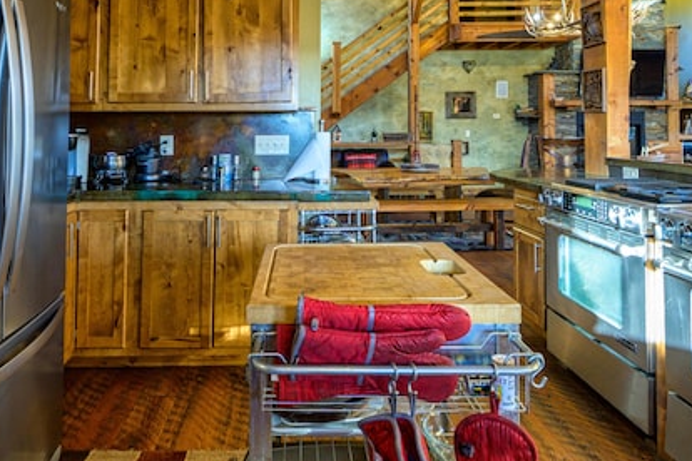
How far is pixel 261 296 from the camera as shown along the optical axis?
1.34 metres

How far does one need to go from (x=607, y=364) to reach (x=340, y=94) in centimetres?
820

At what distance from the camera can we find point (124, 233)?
3315mm

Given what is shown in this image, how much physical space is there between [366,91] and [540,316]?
24.7 ft

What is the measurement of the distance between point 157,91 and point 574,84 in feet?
30.1

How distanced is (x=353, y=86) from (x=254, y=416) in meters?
9.70

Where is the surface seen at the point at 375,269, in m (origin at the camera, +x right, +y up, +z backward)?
(0.08, -0.10, -1.62)

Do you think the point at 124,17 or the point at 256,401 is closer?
the point at 256,401

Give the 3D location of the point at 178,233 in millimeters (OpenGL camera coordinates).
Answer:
(-867, -10, -3322)

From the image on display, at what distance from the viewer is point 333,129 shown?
10759 mm

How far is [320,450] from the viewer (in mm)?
1743

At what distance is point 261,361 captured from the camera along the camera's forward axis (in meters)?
1.18

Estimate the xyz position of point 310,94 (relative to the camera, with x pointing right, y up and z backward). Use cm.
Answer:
(-22, 84, -386)

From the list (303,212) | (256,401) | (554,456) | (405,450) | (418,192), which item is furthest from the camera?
(418,192)

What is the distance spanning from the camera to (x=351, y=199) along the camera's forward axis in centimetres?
325

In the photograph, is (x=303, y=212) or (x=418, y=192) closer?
(x=303, y=212)

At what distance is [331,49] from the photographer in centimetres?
1114

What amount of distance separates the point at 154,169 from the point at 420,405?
2848 mm

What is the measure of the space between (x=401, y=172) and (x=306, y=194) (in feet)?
16.8

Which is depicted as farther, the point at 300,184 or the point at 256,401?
the point at 300,184

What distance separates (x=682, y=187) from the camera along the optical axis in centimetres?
276

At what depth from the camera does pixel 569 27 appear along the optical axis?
329 inches

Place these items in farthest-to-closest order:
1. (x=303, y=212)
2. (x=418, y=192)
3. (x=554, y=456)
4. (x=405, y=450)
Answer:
(x=418, y=192) > (x=303, y=212) > (x=554, y=456) > (x=405, y=450)
